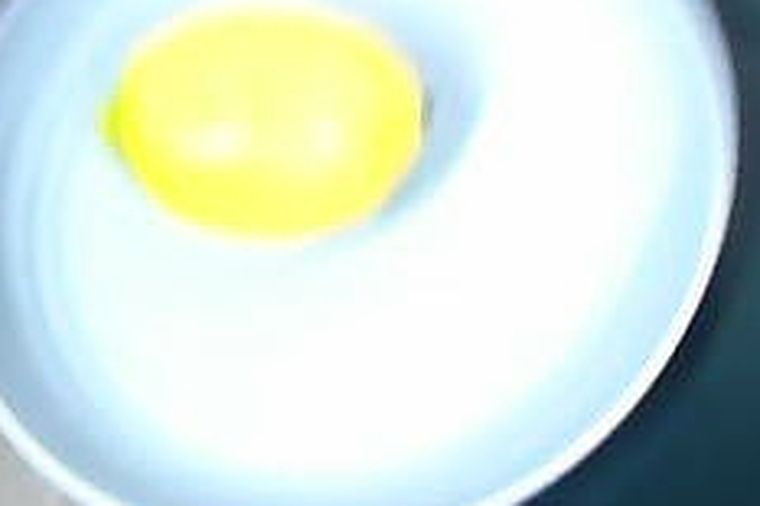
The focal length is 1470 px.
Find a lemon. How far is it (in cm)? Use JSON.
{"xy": [265, 119], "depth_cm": 33.0}
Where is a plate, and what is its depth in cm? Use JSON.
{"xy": [344, 396], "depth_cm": 36.1}
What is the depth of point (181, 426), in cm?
36.3
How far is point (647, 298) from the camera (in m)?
0.34
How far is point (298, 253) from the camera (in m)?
0.37
